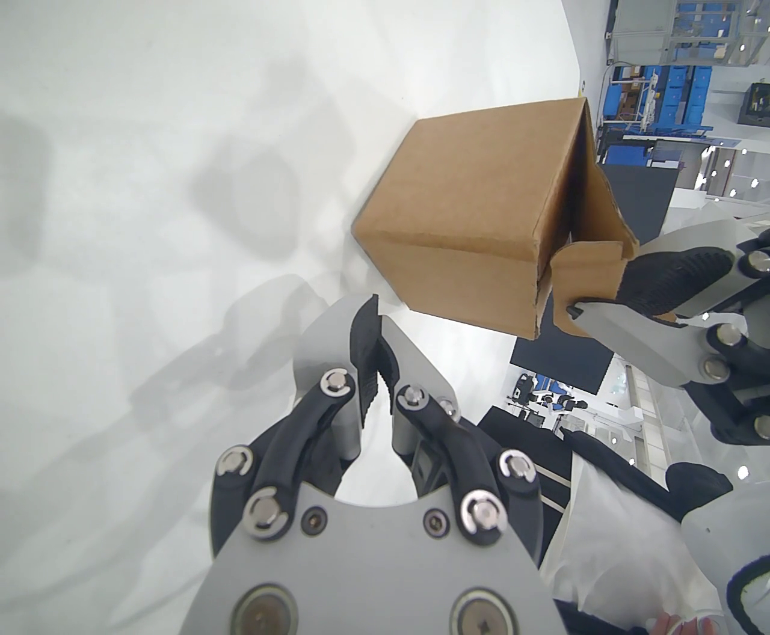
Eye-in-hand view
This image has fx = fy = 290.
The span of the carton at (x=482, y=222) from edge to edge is 4 in.
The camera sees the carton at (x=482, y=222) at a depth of 4 in.
